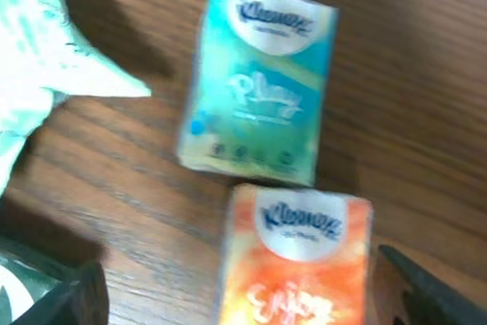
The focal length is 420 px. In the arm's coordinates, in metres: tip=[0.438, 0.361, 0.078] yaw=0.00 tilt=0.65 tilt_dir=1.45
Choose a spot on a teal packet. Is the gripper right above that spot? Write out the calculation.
Teal packet: at (251, 128)
Spot straight below the gripper: (212, 263)
Gap right in the image ≈ 0.012 m
Gap up in the image ≈ 0.050 m
Image right, in the arm's axes = (cos(yaw), sin(yaw)) = (cos(0.00), sin(0.00)) = (1.000, 0.000)
Image up, in the arm's axes = (-sin(yaw), cos(yaw)) = (0.000, 1.000)
Move = gap right × image right + gap up × image up = 0.012 × (1.000, 0.000) + 0.050 × (0.000, 1.000) = (0.012, 0.050) m
New position = tip + move = (0.438, 0.361) + (0.012, 0.050) = (0.450, 0.411) m
Distance to move = √(0.012² + 0.050²) = 0.051 m
Lined up (within 0.02 m)? 0.051 ≥ 0.02, so no
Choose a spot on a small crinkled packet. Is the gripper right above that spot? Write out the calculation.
Small crinkled packet: at (297, 255)
Spot straight below the gripper: (212, 263)
Gap right in the image ≈ 0.028 m
Gap up in the image ≈ 0.005 m
Image right, in the arm's axes = (cos(yaw), sin(yaw)) = (cos(0.00), sin(0.00)) = (1.000, 0.000)
Image up, in the arm's axes = (-sin(yaw), cos(yaw)) = (0.000, 1.000)
Move = gap right × image right + gap up × image up = 0.028 × (1.000, 0.000) + 0.005 × (0.000, 1.000) = (0.028, 0.005) m
New position = tip + move = (0.438, 0.361) + (0.028, 0.005) = (0.466, 0.366) m
Distance to move = √(0.028² + 0.005²) = 0.028 m
Lined up (within 0.02 m)? 0.028 ≥ 0.02, so no
